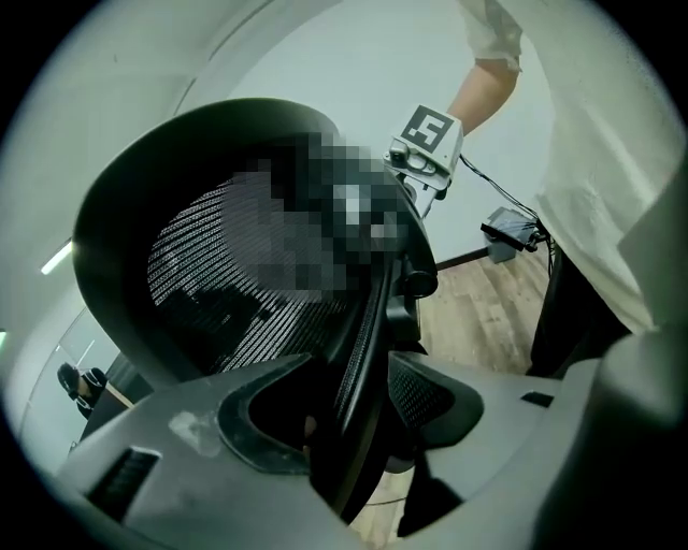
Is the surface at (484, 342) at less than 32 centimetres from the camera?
No.
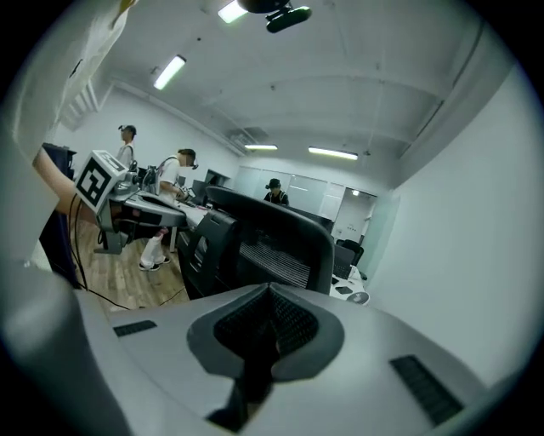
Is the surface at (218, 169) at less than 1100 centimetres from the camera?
Yes.
